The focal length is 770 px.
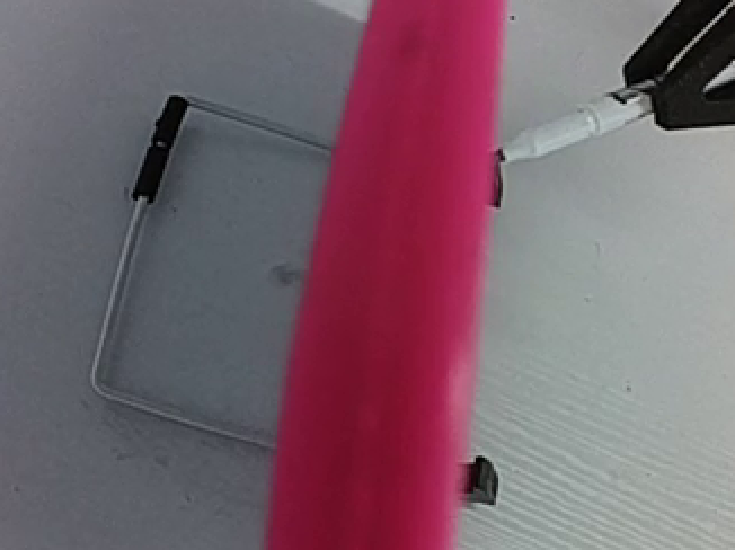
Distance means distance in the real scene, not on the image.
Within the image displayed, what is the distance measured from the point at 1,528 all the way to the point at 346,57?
0.298 m

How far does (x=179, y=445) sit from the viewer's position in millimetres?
294

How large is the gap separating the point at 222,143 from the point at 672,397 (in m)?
0.265

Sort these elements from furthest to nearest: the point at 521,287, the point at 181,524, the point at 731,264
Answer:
the point at 731,264 > the point at 521,287 > the point at 181,524

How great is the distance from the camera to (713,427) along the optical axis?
377 millimetres

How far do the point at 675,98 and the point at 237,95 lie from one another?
0.241 m

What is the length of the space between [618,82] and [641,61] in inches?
11.63

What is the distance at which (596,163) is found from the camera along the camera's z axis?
443mm

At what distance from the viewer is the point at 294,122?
15.22 inches

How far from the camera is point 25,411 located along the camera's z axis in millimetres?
281

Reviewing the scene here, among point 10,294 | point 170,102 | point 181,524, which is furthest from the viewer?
point 170,102

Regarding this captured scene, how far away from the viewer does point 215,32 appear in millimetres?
401

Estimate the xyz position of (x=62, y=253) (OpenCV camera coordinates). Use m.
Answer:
(-0.133, -0.010, 0.317)

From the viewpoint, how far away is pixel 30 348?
0.294 metres

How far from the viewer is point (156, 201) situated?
13.47 inches

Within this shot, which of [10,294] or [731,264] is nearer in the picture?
[10,294]

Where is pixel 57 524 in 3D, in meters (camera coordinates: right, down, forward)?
(-0.118, 0.093, 0.265)

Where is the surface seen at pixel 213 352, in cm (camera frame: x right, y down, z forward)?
(-6.5, 3.2, 31.6)

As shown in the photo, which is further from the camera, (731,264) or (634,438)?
(731,264)

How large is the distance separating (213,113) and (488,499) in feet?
0.742

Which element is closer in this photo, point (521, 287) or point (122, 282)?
point (122, 282)

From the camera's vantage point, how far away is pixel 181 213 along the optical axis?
1.127 feet

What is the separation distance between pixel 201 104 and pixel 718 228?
12.61 inches
